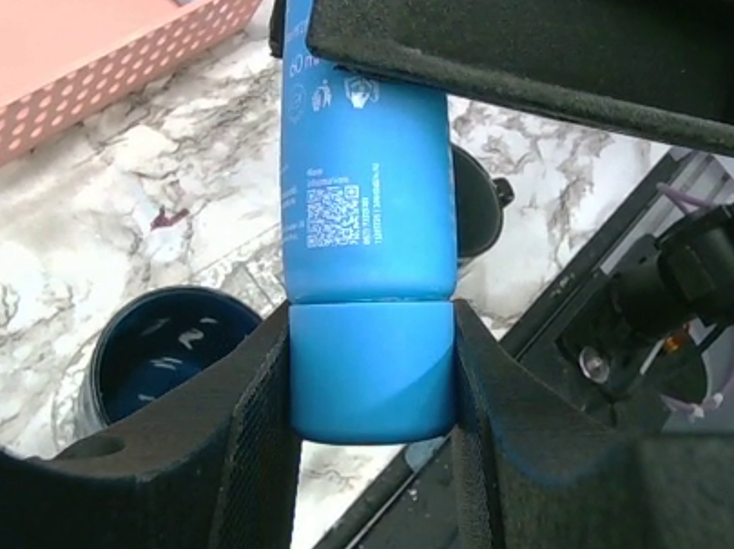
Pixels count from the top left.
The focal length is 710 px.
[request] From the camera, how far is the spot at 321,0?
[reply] 10.5 cm
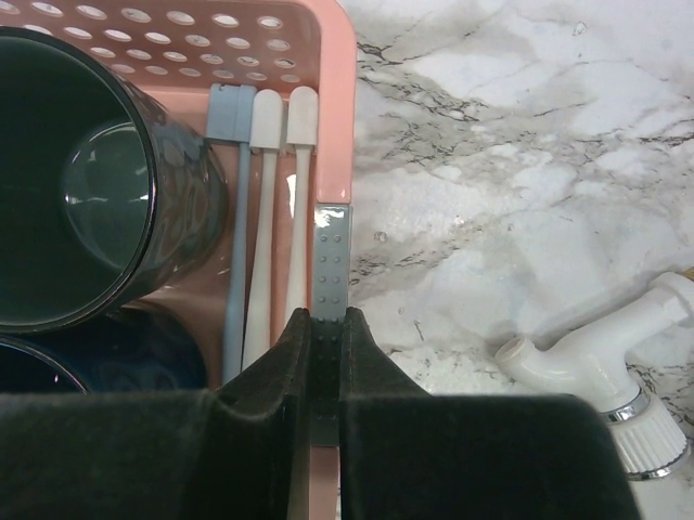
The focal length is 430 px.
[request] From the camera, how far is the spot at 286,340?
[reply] 11.1 cm
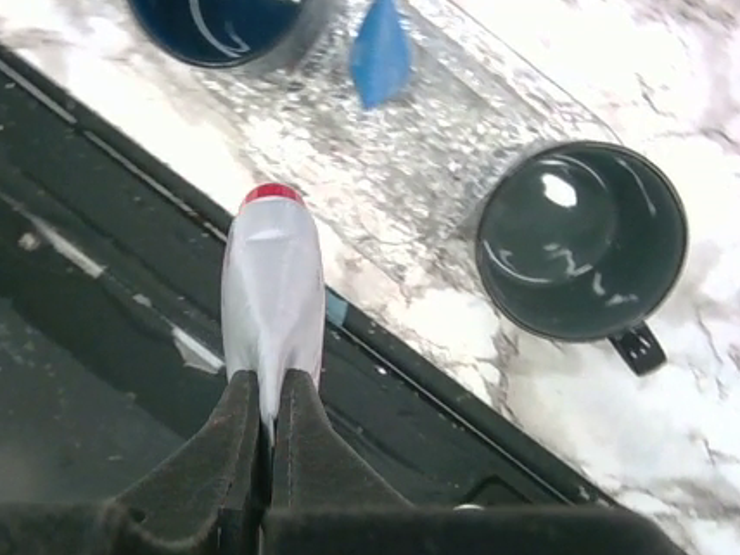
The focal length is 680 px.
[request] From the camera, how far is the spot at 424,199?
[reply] 39.8 cm
